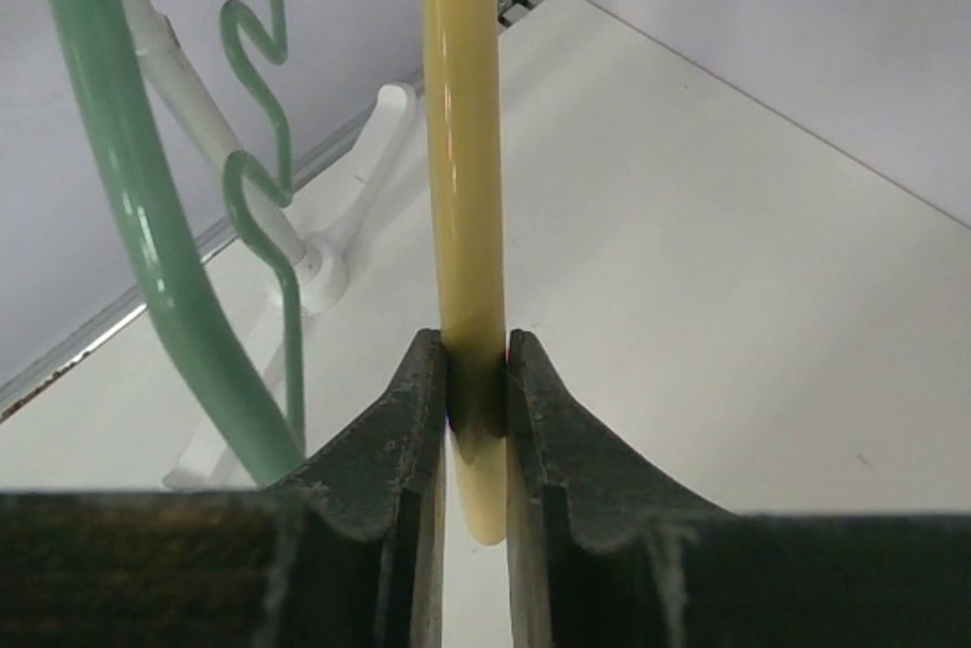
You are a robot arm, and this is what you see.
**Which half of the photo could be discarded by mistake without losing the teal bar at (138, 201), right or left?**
right

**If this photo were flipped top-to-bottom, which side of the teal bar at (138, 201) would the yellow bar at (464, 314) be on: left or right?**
right

